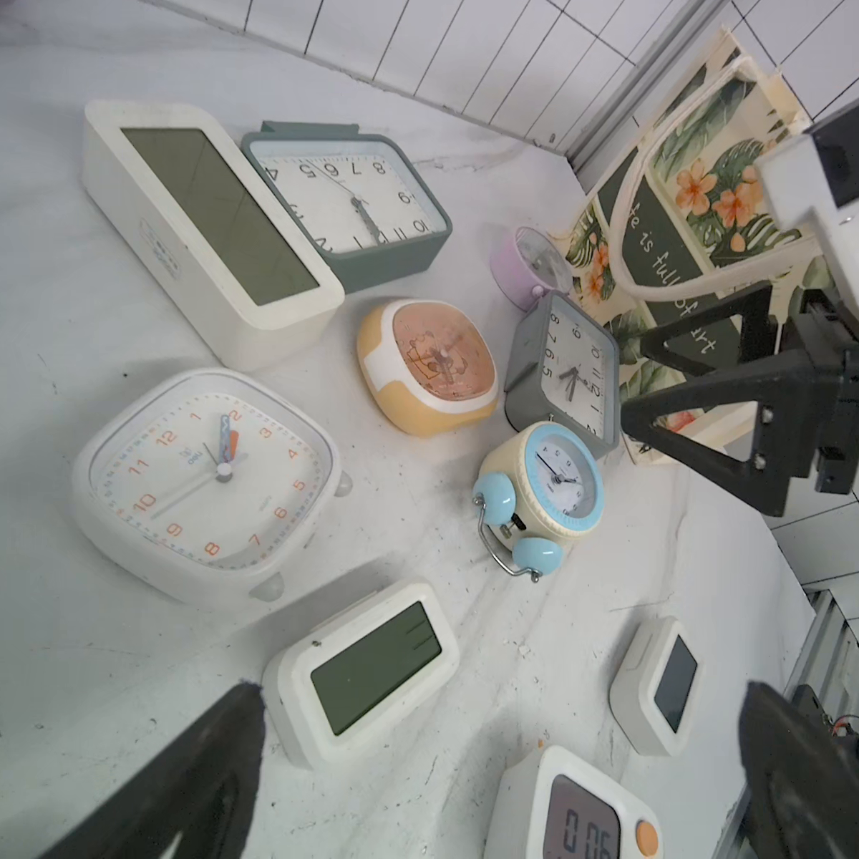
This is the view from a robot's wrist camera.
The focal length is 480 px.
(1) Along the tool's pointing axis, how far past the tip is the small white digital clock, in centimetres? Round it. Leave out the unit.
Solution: 9
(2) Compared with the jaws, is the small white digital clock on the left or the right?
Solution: left
